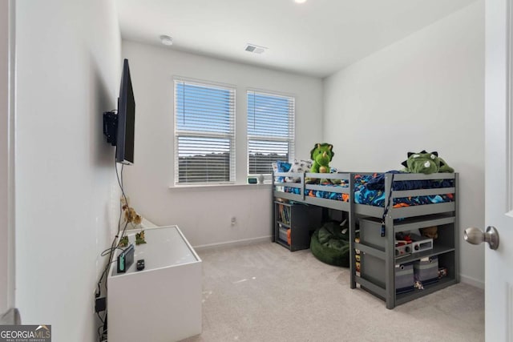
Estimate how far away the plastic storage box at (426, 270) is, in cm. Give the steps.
Edges: (424, 257), (423, 284)
Actual size ≈ 23.5 cm
Apparent size = √((424 − 423)² + (284 − 257)²) = 27 px
Focal length ≈ 240 px
Depth = focal length × actual size ÷ apparent size = 240 × 23.5 ÷ 27 = 208.9 cm
